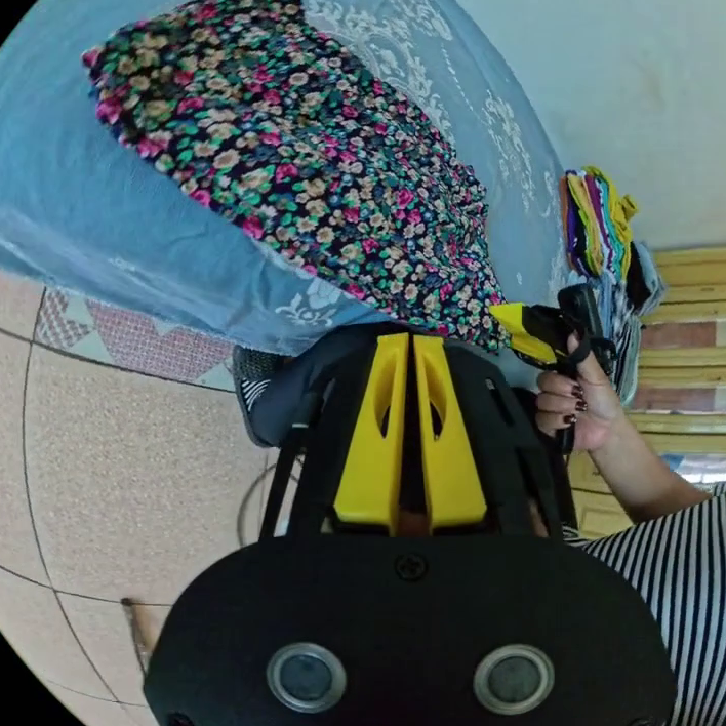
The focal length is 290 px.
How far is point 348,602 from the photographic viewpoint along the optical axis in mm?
44

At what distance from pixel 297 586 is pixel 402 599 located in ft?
0.07

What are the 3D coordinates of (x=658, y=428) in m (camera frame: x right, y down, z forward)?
(1.550, 0.379, 0.978)

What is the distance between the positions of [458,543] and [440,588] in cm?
1.0

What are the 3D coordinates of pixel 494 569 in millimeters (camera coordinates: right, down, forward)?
(24, 41, 44)

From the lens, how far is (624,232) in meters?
0.52

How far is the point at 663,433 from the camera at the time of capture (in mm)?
951

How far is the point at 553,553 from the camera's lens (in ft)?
0.14

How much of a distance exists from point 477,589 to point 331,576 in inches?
1.11

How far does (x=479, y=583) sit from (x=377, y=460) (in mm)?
40

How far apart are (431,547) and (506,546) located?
0.051 ft

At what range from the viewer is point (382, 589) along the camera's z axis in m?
0.04

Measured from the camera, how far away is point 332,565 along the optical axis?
0.164ft

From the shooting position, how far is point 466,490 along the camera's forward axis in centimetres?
6.5

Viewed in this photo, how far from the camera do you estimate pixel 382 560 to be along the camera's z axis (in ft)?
0.16

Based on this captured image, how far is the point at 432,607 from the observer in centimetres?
4.1

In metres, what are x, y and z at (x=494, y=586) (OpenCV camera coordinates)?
(0.023, 0.044, 0.042)
